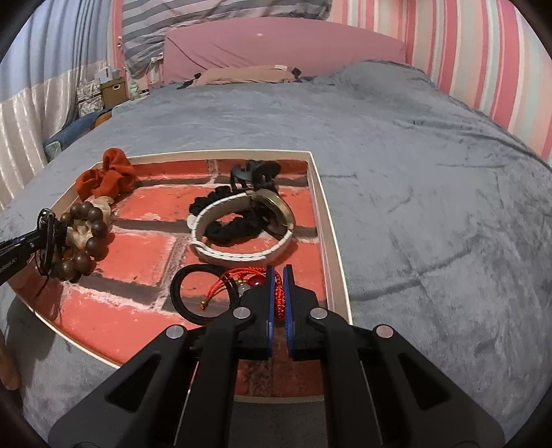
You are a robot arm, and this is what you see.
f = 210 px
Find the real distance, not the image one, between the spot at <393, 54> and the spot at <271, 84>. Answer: Around 116.1 cm.
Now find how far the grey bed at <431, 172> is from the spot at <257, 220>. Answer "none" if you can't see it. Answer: Around 31.3 cm.
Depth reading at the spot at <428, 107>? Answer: Around 46.4 cm.
